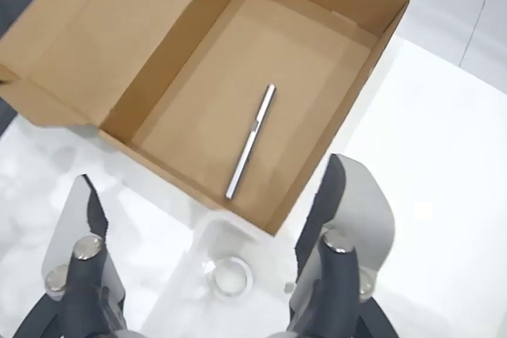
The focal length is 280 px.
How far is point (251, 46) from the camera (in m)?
0.385
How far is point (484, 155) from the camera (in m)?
0.336
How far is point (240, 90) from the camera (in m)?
0.370
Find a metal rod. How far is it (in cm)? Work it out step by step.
Pixel: (252, 136)
Edge pixels: (228, 199), (273, 85)
Apparent size = sqrt((273 - 228)^2 + (199 - 85)^2) = 123 px
Physical size ≈ 15.2 cm
Distance from the camera = focal length * physical size / apparent size = 280 * 15.2 / 123 = 34.6 cm
